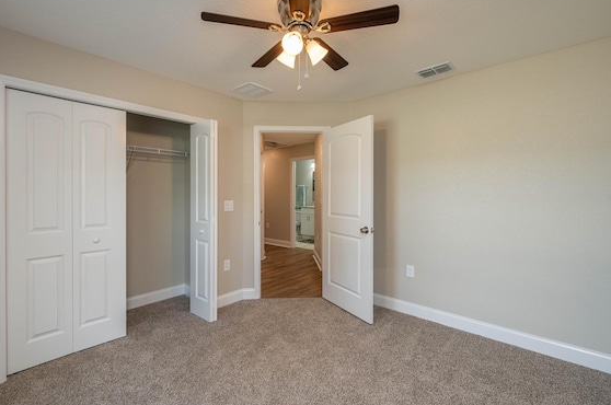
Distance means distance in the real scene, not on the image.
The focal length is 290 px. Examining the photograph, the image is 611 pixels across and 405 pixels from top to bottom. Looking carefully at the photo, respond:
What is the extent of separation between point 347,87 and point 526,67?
152 cm

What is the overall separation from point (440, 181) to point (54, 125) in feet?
11.1

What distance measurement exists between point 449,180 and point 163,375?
9.65ft

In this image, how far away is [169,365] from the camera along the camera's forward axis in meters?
2.16

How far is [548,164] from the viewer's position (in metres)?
2.41

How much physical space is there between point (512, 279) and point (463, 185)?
0.91 meters

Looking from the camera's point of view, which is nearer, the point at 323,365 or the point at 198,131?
the point at 323,365

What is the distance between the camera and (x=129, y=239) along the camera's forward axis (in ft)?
10.4

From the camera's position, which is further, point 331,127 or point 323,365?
point 331,127

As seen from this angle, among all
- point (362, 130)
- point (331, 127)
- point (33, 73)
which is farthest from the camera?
point (331, 127)

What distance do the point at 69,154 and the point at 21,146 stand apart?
11.1 inches

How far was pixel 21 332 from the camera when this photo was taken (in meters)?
2.05

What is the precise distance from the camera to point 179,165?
11.7 feet

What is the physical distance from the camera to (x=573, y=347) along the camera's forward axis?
2340 millimetres

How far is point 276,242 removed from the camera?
7223 millimetres

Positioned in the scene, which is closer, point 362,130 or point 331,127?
point 362,130

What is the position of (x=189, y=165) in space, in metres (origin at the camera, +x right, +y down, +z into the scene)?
(-1.34, -0.43, 3.33)

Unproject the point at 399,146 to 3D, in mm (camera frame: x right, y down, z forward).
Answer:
(1025, -624, 3245)

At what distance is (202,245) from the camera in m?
2.99

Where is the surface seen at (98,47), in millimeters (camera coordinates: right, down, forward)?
(-1631, -1217, 2218)

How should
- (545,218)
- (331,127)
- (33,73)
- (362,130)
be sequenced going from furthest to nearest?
1. (331,127)
2. (362,130)
3. (545,218)
4. (33,73)

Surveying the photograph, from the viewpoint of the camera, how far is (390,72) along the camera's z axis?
2745mm

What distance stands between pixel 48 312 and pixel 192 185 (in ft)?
5.15
